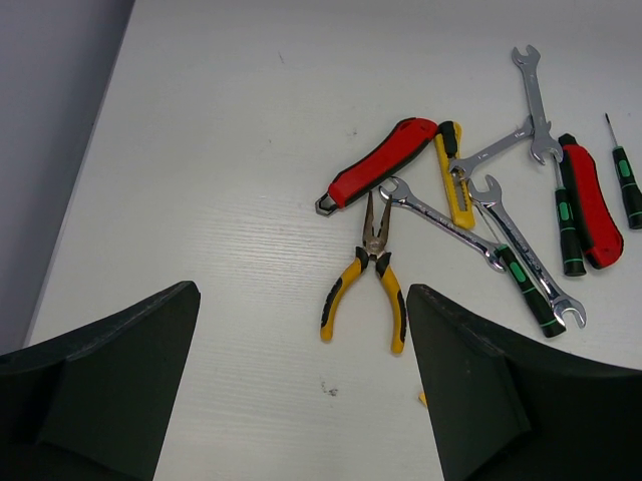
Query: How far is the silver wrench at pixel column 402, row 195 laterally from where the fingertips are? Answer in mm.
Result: right 94
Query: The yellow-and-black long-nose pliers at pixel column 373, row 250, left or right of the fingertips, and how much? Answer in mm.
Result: right 61
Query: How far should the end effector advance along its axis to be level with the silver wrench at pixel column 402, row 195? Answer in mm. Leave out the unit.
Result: 222
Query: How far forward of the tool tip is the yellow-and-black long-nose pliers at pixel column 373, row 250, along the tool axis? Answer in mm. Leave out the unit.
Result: 164
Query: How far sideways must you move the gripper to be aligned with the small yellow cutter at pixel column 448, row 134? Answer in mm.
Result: right 148
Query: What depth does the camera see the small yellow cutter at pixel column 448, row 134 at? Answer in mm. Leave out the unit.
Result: 426
